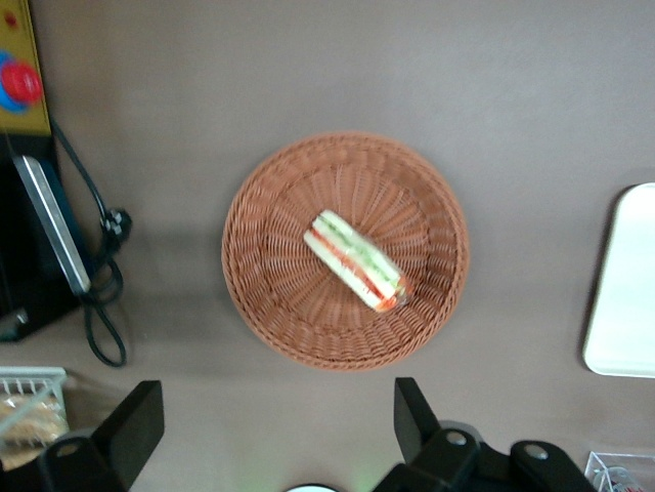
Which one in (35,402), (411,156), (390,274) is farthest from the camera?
(35,402)

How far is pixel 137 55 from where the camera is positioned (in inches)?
18.78

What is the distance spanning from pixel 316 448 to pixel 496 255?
1.282 ft

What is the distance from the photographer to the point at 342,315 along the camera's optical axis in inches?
21.03

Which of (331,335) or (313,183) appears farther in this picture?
(331,335)

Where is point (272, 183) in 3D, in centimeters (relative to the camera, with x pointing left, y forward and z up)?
(6.9, 47.6, 8.1)

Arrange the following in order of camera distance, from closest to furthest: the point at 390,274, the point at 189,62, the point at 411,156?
1. the point at 390,274
2. the point at 411,156
3. the point at 189,62

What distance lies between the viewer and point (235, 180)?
51.1 cm

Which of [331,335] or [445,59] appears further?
[331,335]

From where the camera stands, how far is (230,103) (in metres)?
0.487

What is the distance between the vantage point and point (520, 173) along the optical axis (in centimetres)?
49.8

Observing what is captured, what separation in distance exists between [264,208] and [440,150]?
231mm

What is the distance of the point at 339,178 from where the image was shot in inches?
19.41

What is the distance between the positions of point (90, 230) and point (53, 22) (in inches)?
9.89

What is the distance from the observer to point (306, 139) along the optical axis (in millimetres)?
442

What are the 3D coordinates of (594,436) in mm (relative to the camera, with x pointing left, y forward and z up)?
(-392, 586, -274)

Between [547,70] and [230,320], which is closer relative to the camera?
[547,70]

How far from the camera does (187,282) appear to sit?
54.7 centimetres

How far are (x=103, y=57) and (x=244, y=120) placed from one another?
18.3cm

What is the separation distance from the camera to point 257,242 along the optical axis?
0.510m

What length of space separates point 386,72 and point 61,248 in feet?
1.375

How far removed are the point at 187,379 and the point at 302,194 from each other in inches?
12.85

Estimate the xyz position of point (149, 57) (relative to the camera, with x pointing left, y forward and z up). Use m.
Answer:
(0.218, 0.477, 0.234)
